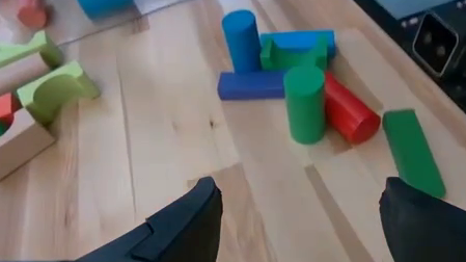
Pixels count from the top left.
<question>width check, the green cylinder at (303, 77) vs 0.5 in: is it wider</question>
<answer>yes</answer>
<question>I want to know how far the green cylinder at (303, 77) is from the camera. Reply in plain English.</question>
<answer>From the viewpoint of this photo, the green cylinder at (303, 77) is 9.3 in away.</answer>
